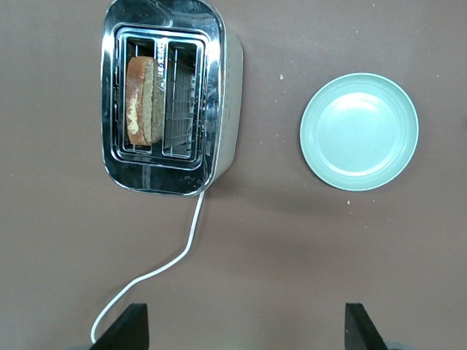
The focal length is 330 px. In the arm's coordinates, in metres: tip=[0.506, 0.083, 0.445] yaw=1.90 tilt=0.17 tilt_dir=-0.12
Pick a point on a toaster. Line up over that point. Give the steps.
Toaster: pixel (168, 94)
Spot straight below the gripper: (281, 158)
Offset right in the picture ≈ -0.139 m
Offset up in the picture ≈ 0.112 m
Picture right, in the arm's axes = (cos(yaw), sin(yaw)) = (cos(1.90), sin(1.90)) = (-0.323, 0.946)
Picture up, in the arm's axes = (-sin(yaw), cos(yaw)) = (-0.946, -0.323)
Move = offset right × picture right + offset up × picture up = -0.139 × (-0.323, 0.946) + 0.112 × (-0.946, -0.323) = (-0.061, -0.168) m
New position = tip + move = (0.506, 0.083) + (-0.061, -0.168) = (0.445, -0.085) m
Distance to move = √((-0.061)² + (-0.168)²) = 0.179 m
Already lined up (within 0.02 m)? 0.179 ≥ 0.02, so no
